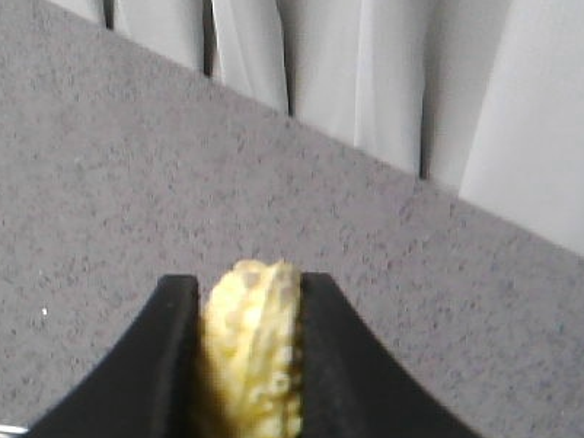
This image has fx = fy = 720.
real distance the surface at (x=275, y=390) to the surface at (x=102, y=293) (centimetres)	37
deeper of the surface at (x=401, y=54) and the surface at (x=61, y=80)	surface at (x=61, y=80)
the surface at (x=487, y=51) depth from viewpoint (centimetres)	41
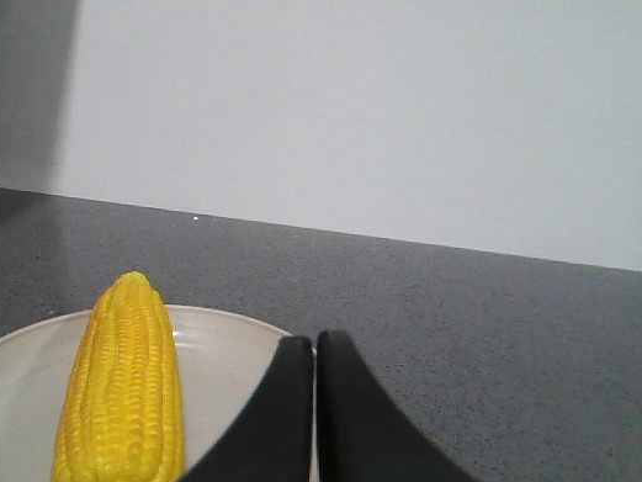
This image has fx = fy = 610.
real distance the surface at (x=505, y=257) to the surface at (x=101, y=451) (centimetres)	44
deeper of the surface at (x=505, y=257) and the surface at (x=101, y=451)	surface at (x=505, y=257)
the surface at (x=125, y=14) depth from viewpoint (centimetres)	61
